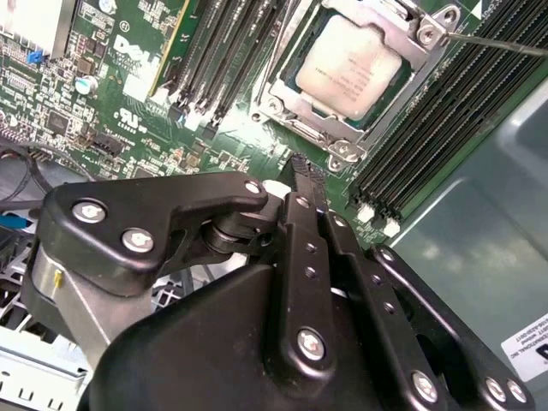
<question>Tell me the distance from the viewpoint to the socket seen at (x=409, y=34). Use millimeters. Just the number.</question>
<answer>167</answer>
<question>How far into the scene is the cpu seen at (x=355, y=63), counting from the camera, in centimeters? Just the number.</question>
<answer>17.0</answer>
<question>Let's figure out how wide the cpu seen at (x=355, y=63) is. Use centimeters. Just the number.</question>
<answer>4.4</answer>
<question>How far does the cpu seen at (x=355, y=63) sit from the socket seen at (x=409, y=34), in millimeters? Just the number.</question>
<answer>30</answer>
